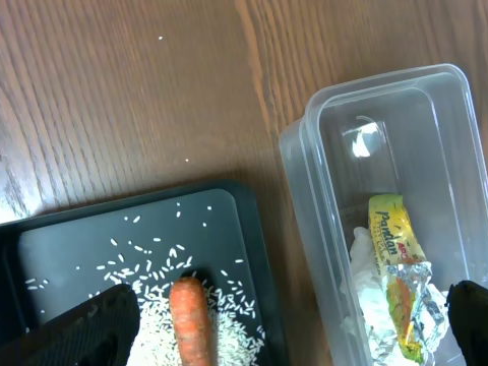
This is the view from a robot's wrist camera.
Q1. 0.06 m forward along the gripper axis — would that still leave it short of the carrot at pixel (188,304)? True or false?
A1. true

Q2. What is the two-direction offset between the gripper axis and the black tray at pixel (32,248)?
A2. left: 18.9 cm and down: 7.5 cm

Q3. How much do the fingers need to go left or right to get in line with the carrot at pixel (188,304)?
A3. left: 7.7 cm

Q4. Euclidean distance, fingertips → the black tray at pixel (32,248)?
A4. about 23.7 cm

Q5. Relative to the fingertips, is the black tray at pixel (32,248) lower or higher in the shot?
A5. higher

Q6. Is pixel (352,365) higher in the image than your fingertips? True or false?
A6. false

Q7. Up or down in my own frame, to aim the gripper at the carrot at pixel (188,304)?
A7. down

